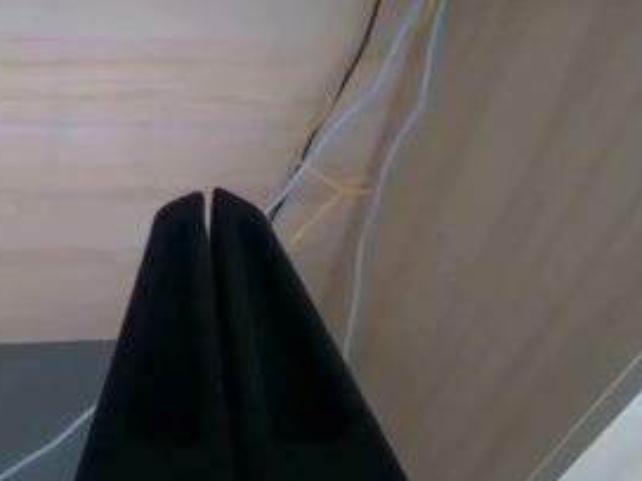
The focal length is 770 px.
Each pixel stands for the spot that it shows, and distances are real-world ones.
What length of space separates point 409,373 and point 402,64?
0.354m

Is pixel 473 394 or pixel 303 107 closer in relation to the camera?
pixel 473 394

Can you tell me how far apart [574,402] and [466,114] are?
0.295 m

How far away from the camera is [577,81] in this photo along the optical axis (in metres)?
0.690

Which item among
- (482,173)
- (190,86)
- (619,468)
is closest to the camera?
(619,468)

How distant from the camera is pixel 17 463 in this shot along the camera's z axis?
1.020 metres

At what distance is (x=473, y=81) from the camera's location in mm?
818

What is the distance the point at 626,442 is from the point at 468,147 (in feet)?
0.989

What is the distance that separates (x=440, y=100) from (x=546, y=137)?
175 millimetres

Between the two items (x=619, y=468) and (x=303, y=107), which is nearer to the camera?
(x=619, y=468)

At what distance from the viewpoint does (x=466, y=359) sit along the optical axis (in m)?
0.846

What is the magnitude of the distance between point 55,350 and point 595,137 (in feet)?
2.666

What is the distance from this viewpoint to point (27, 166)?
0.919 meters

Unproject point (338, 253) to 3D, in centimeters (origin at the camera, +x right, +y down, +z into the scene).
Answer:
(1.9, 1.9, 113.5)

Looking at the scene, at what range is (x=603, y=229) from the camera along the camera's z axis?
2.197ft

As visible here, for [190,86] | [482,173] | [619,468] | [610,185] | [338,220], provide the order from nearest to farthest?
1. [610,185]
2. [619,468]
3. [482,173]
4. [190,86]
5. [338,220]

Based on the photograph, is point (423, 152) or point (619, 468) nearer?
point (619, 468)

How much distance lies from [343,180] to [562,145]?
37.5 cm

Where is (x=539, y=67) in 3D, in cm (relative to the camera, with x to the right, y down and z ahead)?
(17.9, -14.8, 72.9)

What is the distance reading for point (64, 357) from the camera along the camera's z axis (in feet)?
3.753

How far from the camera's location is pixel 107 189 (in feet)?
3.227

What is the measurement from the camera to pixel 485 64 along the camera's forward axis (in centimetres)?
80.1

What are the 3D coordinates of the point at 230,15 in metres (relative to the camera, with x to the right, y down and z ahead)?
(-0.101, -0.244, 0.855)
